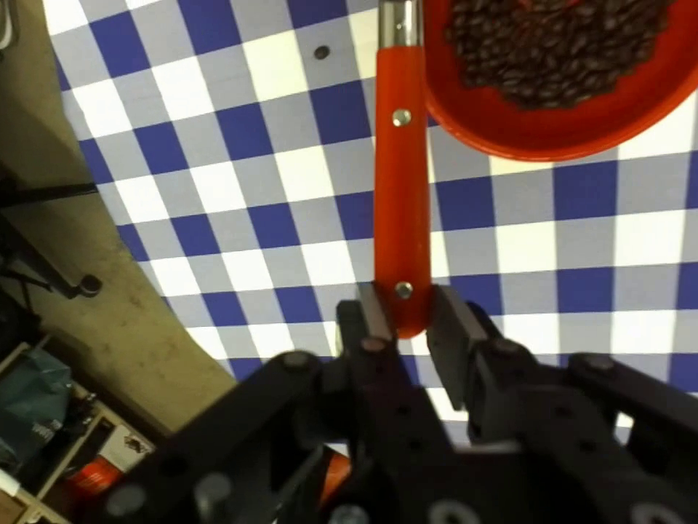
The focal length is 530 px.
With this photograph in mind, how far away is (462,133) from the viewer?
33.6 cm

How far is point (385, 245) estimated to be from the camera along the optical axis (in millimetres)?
168

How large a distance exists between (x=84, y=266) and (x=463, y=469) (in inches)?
62.43

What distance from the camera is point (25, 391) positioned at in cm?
154.3

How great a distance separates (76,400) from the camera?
1.663 metres

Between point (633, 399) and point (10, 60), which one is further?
point (10, 60)

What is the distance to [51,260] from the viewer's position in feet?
4.895

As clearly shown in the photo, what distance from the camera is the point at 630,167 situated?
38.1cm

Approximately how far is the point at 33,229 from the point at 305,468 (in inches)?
63.22

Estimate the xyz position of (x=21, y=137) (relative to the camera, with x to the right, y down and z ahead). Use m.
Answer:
(-0.904, -0.343, 1.406)

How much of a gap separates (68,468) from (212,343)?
1380 millimetres

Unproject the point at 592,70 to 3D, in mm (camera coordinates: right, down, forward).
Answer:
(146, -115, 334)

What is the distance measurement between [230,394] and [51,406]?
5.789 ft

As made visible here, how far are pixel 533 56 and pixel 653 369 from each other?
0.927 feet

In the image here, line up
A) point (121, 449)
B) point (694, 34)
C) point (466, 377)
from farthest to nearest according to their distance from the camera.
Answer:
1. point (121, 449)
2. point (694, 34)
3. point (466, 377)

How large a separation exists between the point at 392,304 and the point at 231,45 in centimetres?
30.1

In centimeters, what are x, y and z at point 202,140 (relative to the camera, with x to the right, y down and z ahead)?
(-12.3, -10.1, 43.8)

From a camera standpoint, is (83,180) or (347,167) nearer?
(347,167)

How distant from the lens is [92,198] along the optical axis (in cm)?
136.7

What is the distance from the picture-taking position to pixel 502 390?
4.66 inches

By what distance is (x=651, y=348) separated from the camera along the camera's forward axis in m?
0.453

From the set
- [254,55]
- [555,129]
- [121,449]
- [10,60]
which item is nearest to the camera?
[555,129]

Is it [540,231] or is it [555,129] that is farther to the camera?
[540,231]
